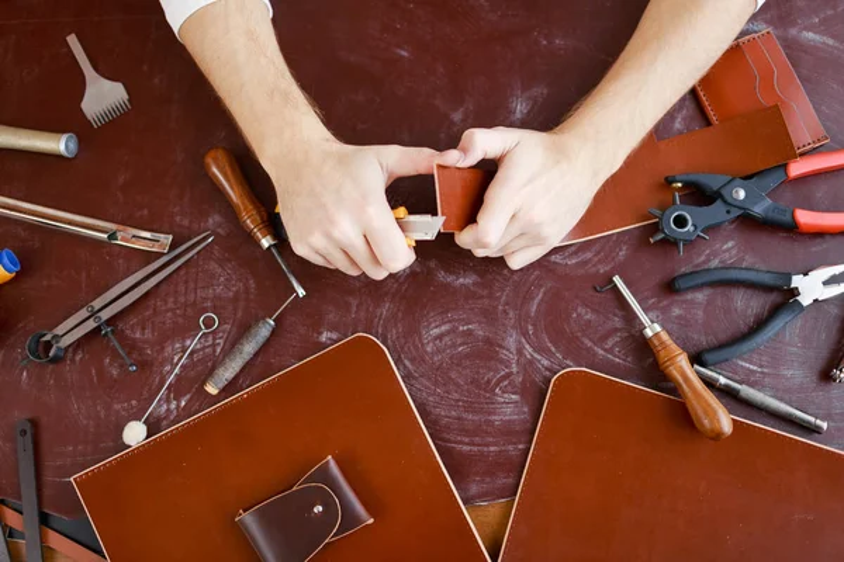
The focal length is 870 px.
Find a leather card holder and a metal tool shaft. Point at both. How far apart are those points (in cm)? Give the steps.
Leather card holder: at (760, 89), depth ≈ 70.7 cm
Metal tool shaft: at (760, 399), depth ≈ 65.6 cm
Difference in the image plane ≈ 24.8 cm
Depth difference = 70.7 − 65.6 = 5.1 cm
Distance = √(difference in the image plane² + depth difference²) = √(24.8² + 5.1²) = 25.3 cm
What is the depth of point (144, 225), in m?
0.700
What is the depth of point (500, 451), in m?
0.668
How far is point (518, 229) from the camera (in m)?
0.625
